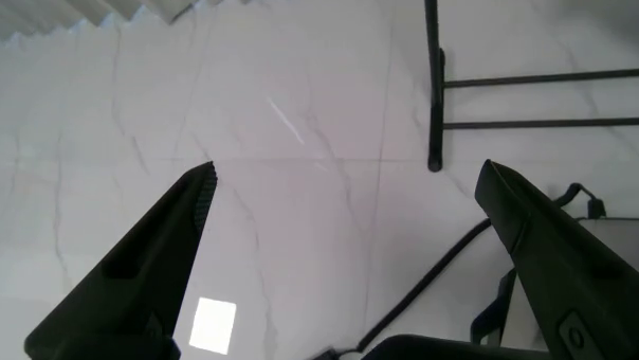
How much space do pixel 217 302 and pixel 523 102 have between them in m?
1.06

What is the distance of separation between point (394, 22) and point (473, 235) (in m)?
0.76

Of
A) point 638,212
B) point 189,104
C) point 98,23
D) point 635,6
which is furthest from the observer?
point 98,23

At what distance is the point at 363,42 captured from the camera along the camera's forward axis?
1185 millimetres

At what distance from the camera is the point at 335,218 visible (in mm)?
1018

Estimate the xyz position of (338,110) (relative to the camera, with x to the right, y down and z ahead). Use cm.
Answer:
(6.1, -22.7, 112.9)

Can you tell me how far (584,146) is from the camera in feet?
2.86

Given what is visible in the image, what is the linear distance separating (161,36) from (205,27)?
0.23 metres

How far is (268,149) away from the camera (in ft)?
3.80

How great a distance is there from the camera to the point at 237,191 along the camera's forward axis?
1.14 m

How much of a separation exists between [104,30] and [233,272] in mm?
1401

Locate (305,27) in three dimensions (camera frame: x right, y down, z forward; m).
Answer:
(-0.053, -0.573, 1.285)

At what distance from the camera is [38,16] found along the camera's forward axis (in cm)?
166.4

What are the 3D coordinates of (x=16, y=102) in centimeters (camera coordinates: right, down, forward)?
(-148.3, -38.1, 166.1)

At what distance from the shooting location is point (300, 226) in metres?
1.04

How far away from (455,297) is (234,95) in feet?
3.24

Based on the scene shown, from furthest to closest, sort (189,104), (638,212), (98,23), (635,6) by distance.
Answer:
(98,23) > (189,104) > (635,6) > (638,212)

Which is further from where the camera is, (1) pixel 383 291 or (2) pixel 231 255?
(2) pixel 231 255

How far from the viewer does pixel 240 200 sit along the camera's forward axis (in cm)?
112.6

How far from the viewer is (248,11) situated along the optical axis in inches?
55.17

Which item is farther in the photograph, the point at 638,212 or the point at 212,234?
the point at 212,234

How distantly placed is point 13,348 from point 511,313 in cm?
162.4

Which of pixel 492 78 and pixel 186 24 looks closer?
pixel 492 78
